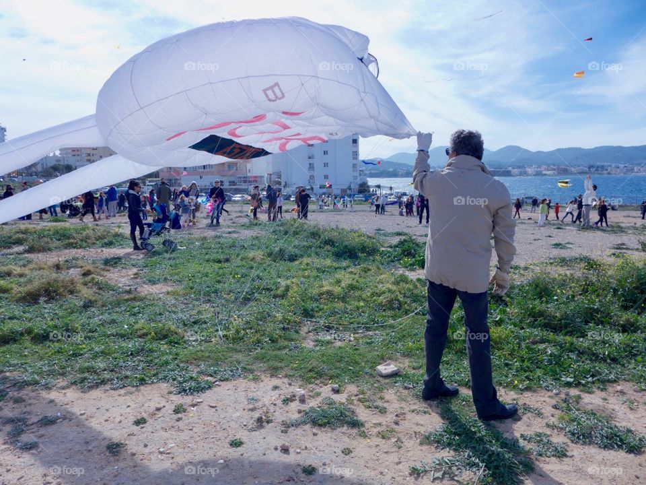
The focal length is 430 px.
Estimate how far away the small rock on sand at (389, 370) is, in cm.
461.9
